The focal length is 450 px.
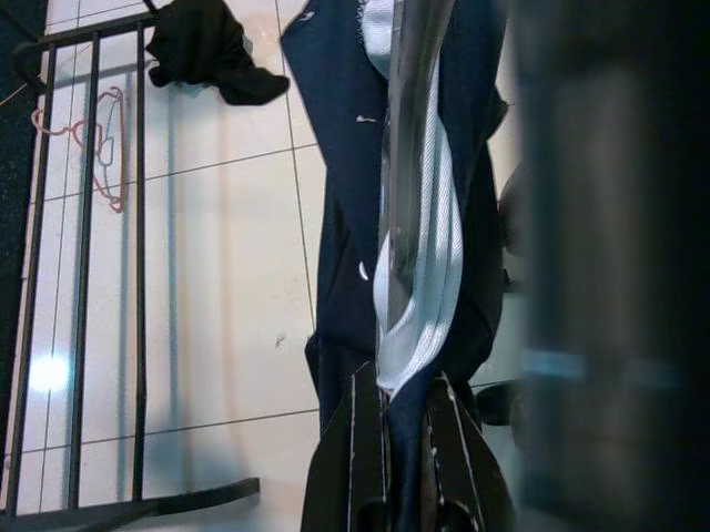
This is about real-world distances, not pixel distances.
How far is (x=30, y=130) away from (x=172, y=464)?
83.7 cm

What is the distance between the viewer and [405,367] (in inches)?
3.26

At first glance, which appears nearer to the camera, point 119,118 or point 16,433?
point 16,433

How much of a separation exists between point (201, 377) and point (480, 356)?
0.79 meters

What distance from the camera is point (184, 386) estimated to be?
83.7cm

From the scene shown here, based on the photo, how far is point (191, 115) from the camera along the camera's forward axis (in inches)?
40.85

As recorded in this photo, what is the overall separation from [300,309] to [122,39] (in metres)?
0.83

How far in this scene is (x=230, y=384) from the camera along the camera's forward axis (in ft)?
2.72

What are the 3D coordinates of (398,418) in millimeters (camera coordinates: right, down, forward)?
(7, 26, 77)

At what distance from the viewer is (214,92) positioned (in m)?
1.05

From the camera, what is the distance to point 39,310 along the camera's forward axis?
90.8 centimetres

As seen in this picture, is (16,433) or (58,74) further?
(58,74)

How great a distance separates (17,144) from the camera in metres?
1.03

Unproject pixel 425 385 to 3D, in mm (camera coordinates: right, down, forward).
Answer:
(12, 21, 81)

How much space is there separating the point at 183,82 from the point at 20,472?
872 millimetres

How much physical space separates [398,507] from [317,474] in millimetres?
14

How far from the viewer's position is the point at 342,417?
0.08 meters

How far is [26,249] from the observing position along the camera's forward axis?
958 millimetres

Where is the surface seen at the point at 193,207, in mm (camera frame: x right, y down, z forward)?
(-354, -125, 960)

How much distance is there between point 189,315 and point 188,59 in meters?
0.56

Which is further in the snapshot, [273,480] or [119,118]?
[119,118]
